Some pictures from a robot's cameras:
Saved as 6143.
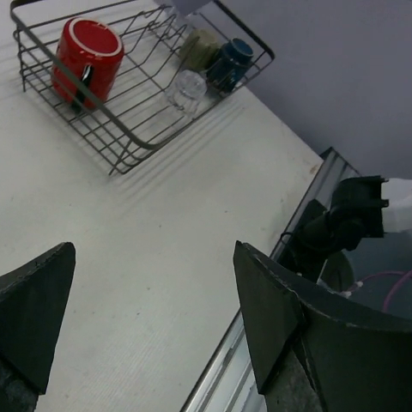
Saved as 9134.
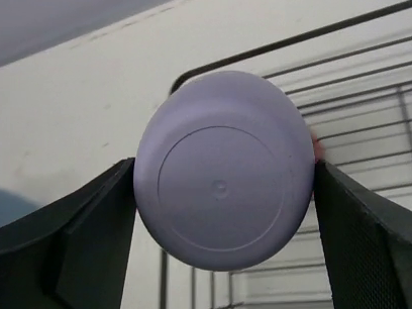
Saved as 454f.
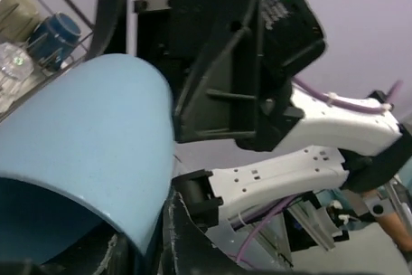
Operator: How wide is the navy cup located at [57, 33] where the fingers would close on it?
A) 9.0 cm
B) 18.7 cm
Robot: A)
